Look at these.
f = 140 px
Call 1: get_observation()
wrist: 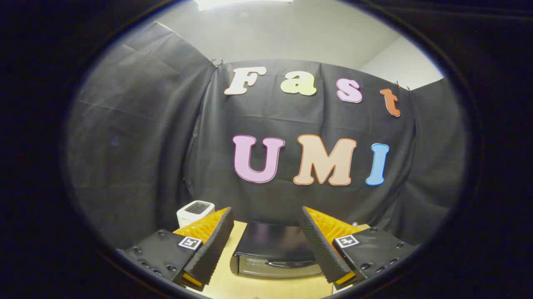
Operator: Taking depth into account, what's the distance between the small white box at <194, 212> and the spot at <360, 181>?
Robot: approx. 90.2cm
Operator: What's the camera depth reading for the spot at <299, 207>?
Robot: approx. 72.0cm
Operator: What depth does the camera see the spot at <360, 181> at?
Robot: approx. 66.8cm
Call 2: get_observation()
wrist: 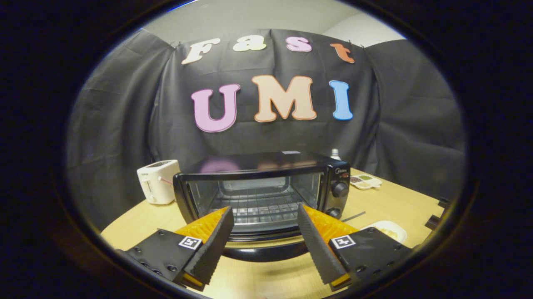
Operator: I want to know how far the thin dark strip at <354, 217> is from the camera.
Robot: approx. 30.6cm
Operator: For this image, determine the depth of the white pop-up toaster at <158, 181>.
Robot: approx. 35.1cm
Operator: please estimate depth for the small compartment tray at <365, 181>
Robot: approx. 49.3cm
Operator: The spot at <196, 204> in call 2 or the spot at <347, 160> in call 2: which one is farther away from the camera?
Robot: the spot at <347, 160> in call 2
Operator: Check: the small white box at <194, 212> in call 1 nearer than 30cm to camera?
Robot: no
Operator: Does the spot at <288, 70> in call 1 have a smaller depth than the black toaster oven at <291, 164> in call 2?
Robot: no
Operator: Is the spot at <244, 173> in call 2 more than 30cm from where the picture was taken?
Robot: no
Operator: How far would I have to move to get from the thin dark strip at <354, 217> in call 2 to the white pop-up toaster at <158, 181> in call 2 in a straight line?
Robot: approx. 64.6cm
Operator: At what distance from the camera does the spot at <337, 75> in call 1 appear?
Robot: approx. 70.9cm
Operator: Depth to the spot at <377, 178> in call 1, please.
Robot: approx. 64.6cm
